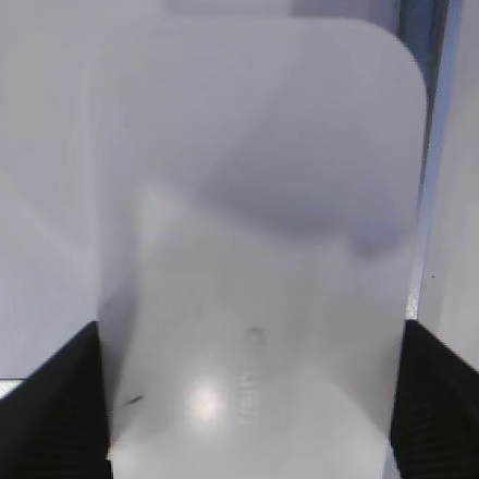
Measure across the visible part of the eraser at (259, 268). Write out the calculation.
Physical span ≈ 5.7 cm
Opposite edges: (102, 268), (410, 268)
Span in pixels = 410 - 102 = 308 px
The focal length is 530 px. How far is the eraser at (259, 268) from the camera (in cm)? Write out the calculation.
Distance from the camera = focal length * physical span / span in pixels = 530 * 5.7 / 308 = 9.8 cm
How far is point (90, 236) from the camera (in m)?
0.198
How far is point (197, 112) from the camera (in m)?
0.090
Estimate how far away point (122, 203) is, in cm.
9.4
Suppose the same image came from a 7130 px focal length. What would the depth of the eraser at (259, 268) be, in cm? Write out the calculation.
Distance from the camera = focal length * physical span / span in pixels = 7130 * 5.7 / 308 = 132.0 cm
